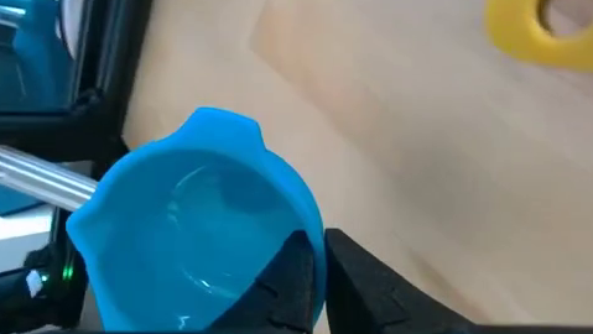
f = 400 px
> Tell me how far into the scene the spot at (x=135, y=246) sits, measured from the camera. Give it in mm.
120 millimeters
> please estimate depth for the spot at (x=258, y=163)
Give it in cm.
10.0 centimeters
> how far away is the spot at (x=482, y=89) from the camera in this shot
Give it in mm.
136 millimeters
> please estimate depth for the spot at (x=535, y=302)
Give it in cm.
13.0 centimeters
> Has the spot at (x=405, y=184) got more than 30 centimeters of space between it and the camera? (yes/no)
No
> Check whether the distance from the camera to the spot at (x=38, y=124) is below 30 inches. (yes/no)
Yes
